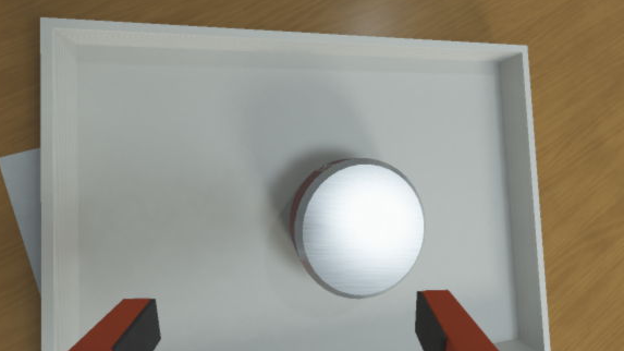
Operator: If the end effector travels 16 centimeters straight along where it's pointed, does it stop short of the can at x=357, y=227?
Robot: No.
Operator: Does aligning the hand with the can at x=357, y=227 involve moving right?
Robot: Yes.
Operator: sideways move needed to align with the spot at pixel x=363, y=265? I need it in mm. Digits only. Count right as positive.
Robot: 38
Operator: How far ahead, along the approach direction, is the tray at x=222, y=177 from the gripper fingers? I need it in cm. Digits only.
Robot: 9.8
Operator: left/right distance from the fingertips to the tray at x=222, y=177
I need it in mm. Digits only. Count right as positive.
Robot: -51
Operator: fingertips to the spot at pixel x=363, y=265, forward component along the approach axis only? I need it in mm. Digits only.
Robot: 68
